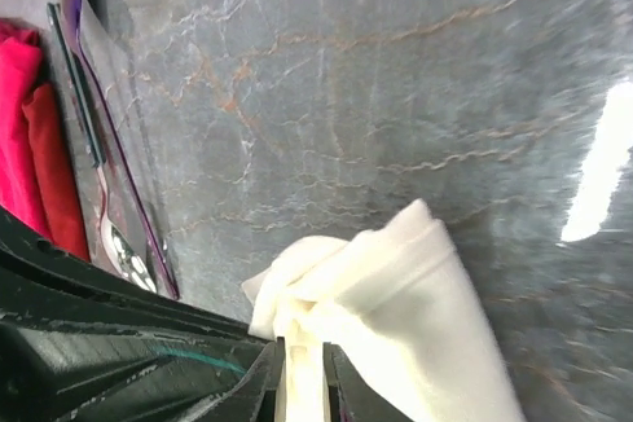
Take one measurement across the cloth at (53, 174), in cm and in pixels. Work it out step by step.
Actual size ≈ 2.8 cm
Edges: (36, 179), (71, 171)
Size in the image = √((71 − 36)² + (179 − 171)²) = 36 px
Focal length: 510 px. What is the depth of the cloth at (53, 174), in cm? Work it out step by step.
Depth = focal length × actual size / size in the image = 510 × 2.8 / 36 = 39.7 cm
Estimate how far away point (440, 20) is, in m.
0.130
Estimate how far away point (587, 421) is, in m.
0.127
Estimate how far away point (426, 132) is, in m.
0.142
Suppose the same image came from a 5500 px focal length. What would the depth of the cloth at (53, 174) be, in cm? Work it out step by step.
Depth = focal length × actual size / size in the image = 5500 × 2.8 / 36 = 427.8 cm
